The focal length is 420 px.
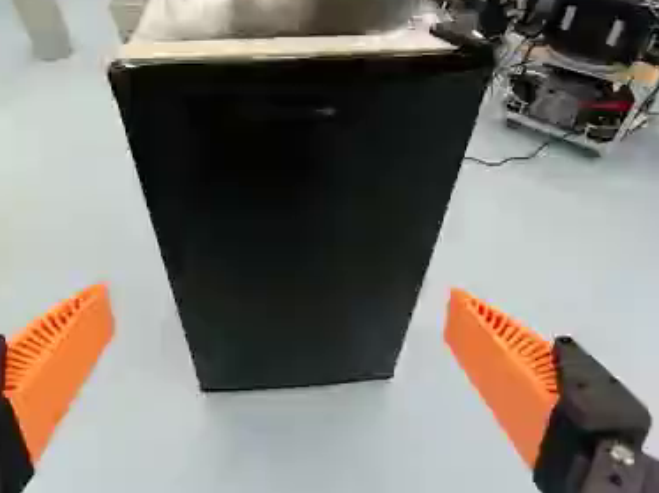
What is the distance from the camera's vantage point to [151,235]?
1362 millimetres

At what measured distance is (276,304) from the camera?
31.67 inches

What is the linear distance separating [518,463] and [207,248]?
81.3 centimetres

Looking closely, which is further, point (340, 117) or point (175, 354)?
point (175, 354)

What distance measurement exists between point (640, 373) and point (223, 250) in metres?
1.102

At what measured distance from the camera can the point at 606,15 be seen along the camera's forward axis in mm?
1474

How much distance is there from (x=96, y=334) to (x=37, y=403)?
0.041 m

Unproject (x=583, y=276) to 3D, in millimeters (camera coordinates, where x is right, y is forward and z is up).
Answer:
(762, 1370, -85)

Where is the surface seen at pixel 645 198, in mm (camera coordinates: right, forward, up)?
(1161, 1663, 183)

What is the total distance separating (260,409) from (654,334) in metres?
1.067

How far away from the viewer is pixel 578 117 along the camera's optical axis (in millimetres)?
1716

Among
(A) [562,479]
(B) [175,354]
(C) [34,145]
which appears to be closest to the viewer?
(A) [562,479]

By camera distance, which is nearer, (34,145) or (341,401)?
(341,401)

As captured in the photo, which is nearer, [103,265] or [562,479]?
[562,479]

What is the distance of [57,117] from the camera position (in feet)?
6.012

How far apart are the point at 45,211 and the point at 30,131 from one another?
2.026 feet

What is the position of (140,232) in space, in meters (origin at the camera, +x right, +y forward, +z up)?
(-0.639, 1.369, 0.046)

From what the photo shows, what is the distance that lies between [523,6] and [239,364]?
2320 mm

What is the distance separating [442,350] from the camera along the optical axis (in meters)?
1.155

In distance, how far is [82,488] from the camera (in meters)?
0.857

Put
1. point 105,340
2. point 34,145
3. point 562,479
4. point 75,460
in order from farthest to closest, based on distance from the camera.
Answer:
point 34,145 → point 75,460 → point 105,340 → point 562,479

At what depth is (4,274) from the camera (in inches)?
47.33

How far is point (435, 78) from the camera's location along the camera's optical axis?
1.686ft
